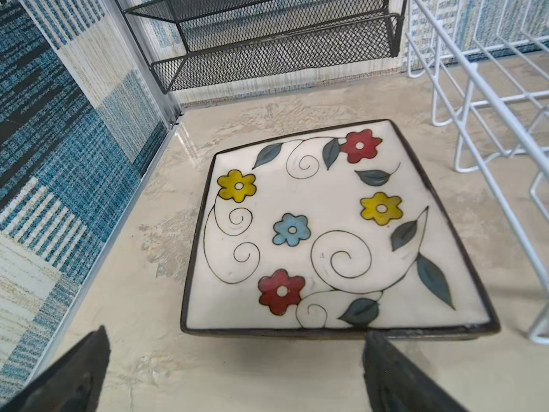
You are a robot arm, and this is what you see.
the spot at pixel (66,91) vs the square plates at (319,235) closest: the square plates at (319,235)
measured distance the square plates at (319,235) to the spot at pixel (453,21): 0.383 metres
closer one (the spot at pixel (251,190), the spot at pixel (192,104)): the spot at pixel (251,190)
